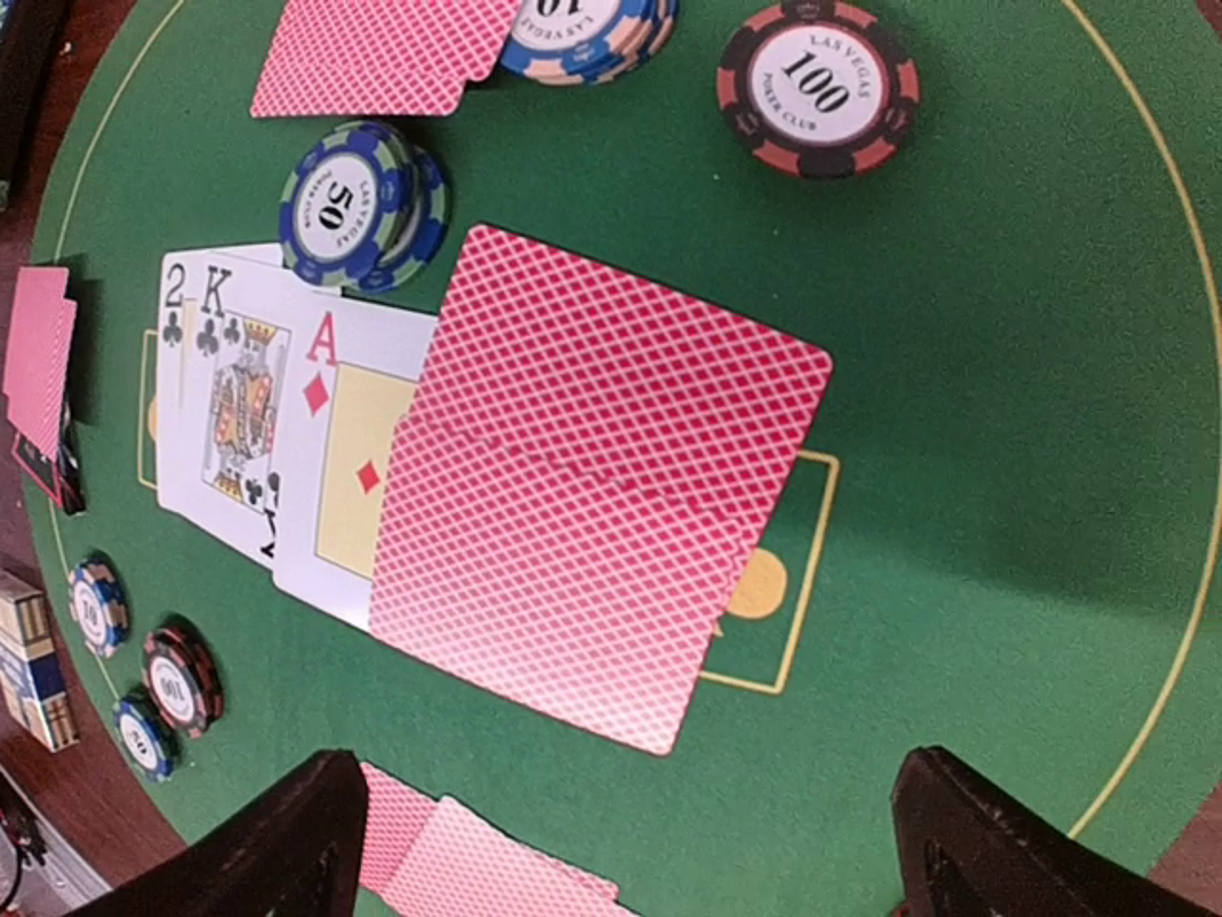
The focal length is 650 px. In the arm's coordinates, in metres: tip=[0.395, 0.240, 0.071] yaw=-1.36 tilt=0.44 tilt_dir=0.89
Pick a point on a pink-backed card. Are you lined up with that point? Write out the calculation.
Pink-backed card: at (562, 587)
Spot straight below the gripper: (695, 672)
Gap right in the picture ≈ -0.032 m
Gap up in the picture ≈ 0.020 m
Picture right, in the arm's axes = (cos(yaw), sin(yaw)) = (cos(-1.36), sin(-1.36)) = (0.209, -0.978)
Picture up, in the arm's axes = (-sin(yaw), cos(yaw)) = (0.978, 0.209)
Move = gap right × picture right + gap up × picture up = -0.032 × (0.209, -0.978) + 0.020 × (0.978, 0.209) = (0.013, 0.035) m
New position = tip + move = (0.395, 0.240) + (0.013, 0.035) = (0.408, 0.275) m
Length of the move = √(0.013² + 0.035²) = 0.037 m
Lined up (within 0.02 m)? 0.037 ≥ 0.02, so no
